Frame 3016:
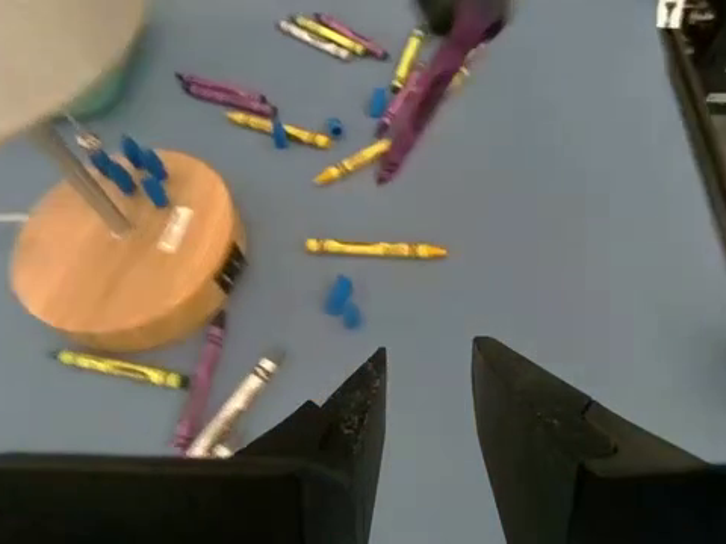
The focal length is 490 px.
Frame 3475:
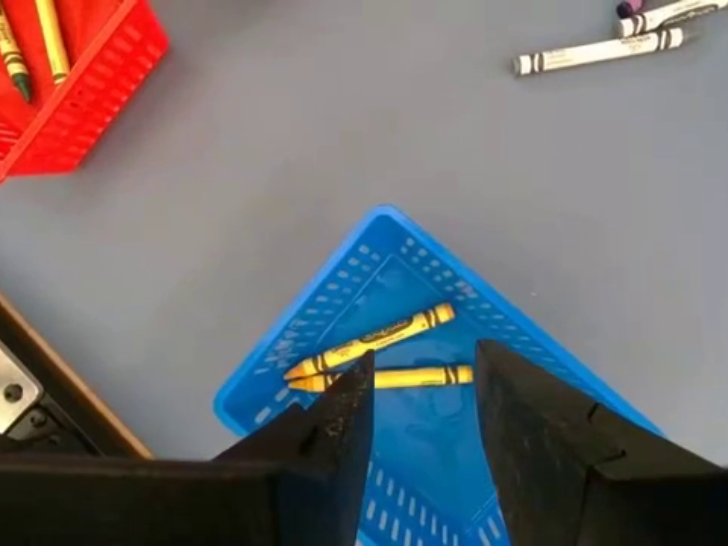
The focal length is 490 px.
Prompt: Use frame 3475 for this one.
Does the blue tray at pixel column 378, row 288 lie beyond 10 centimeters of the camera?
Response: yes

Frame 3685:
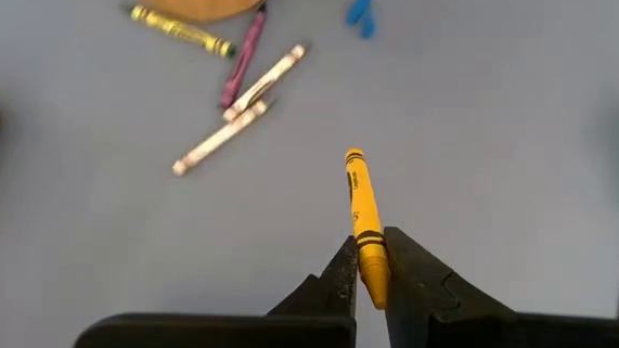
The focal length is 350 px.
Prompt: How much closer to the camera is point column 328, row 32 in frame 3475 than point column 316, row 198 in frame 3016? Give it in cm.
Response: 10.3 centimeters

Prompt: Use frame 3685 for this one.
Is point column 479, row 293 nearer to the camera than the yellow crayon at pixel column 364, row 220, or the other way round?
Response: point column 479, row 293

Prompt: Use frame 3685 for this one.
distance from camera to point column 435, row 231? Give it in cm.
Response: about 25.5 centimeters

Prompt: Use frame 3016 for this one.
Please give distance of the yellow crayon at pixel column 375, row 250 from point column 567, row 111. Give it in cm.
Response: about 20.2 centimeters

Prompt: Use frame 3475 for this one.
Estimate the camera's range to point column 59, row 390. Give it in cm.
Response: about 25.6 centimeters

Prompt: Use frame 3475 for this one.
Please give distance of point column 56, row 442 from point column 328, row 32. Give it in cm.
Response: about 24.6 centimeters

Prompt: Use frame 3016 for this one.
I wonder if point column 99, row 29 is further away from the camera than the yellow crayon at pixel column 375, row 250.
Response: no

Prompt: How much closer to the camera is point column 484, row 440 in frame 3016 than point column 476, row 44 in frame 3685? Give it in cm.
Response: 19.0 centimeters

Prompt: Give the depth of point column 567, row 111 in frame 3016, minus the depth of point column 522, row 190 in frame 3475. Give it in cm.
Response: 13.8 centimeters

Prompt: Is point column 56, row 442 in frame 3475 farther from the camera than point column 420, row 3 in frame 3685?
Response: no

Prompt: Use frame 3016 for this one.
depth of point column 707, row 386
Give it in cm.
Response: about 27.2 centimeters

